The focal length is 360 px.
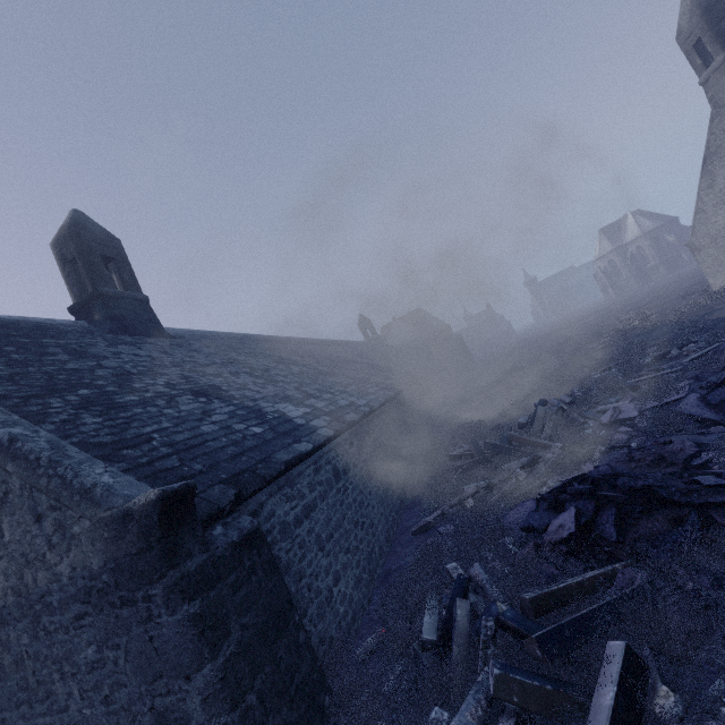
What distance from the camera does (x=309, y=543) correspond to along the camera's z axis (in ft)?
18.4

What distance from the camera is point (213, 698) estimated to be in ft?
10.2

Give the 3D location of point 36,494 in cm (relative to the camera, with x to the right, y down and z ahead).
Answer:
(-328, 133, 366)

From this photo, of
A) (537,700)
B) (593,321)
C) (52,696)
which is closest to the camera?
(537,700)

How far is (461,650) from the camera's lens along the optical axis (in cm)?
388

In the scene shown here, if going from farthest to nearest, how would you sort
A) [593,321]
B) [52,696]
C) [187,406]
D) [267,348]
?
1. [593,321]
2. [267,348]
3. [187,406]
4. [52,696]

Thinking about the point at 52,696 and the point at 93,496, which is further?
the point at 52,696

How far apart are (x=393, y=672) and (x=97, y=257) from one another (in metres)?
13.5

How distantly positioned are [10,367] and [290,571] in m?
5.88

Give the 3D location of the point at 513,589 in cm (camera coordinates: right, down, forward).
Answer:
(181, 272, 434)

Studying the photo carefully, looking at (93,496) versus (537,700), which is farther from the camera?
(93,496)

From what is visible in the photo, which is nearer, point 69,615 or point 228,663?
point 228,663

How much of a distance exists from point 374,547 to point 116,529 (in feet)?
17.4

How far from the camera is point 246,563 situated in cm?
386

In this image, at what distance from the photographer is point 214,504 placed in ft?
13.5

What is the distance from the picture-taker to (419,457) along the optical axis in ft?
46.3

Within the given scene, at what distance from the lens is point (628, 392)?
10703 millimetres

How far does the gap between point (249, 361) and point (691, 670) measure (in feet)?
38.4

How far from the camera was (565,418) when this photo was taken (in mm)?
10398

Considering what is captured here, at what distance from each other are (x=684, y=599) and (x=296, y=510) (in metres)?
4.61

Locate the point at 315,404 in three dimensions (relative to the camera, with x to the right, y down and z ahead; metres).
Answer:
(-1.23, 1.11, 9.49)

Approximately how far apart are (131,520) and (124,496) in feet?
0.89

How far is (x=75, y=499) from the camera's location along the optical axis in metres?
3.49
